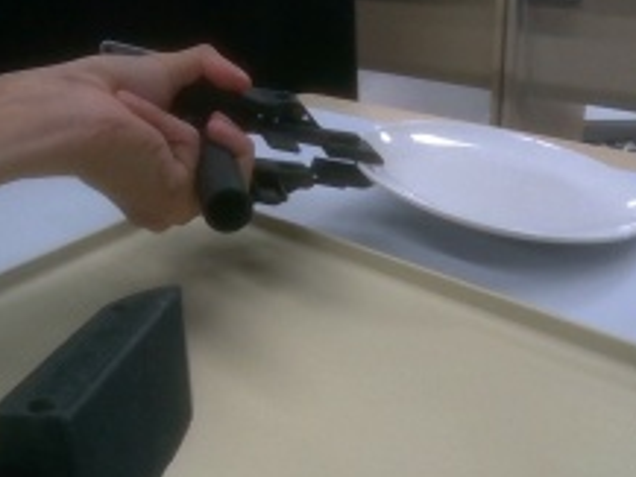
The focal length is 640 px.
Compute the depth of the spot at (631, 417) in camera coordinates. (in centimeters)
The spot at (631, 417) sits about 25.8 cm away.

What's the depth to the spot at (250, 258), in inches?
Close to 16.1 in.

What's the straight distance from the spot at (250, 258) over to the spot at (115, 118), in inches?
Around 5.7 in.

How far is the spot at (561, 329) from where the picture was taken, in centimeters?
About 30.2 cm from the camera.

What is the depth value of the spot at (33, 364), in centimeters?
Somewhere near 32.6 cm.

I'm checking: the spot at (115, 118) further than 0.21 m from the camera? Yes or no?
Yes.

